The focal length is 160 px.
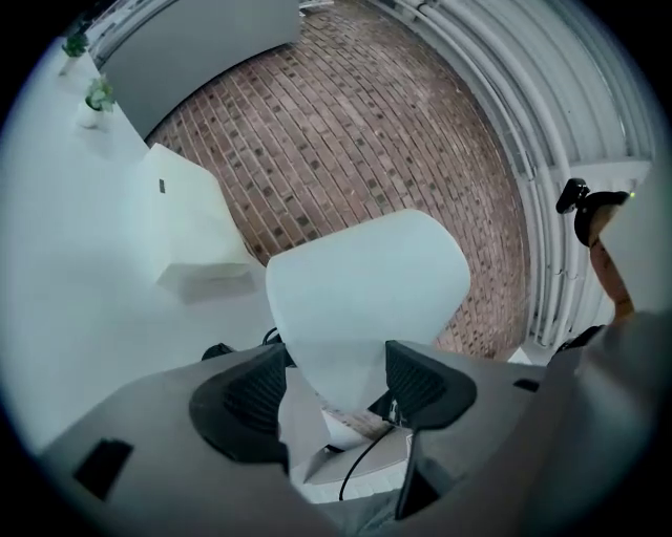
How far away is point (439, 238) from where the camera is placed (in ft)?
0.452

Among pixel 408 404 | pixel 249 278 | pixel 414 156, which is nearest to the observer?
pixel 408 404

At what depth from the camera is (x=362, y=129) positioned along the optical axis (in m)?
0.619

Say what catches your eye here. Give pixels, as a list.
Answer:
- shade [362, 293]
- black cable [353, 468]

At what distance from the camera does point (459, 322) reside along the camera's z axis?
909mm

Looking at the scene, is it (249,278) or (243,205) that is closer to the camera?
(249,278)

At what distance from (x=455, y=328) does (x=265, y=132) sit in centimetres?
160.3

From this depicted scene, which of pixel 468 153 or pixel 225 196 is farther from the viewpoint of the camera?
pixel 468 153

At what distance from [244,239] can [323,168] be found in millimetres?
484

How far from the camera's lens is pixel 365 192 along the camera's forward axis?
683 mm

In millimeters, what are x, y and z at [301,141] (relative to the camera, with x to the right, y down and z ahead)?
(-166, -575, 604)

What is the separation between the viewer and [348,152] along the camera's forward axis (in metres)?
0.638

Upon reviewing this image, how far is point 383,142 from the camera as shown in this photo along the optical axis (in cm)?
64.2

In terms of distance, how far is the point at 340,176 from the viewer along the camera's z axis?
0.657m

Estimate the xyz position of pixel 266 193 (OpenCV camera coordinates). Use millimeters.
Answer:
(-320, -327, 635)

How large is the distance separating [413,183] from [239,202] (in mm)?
833

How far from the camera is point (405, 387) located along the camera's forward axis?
0.067 m

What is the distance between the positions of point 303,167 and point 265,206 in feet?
0.803
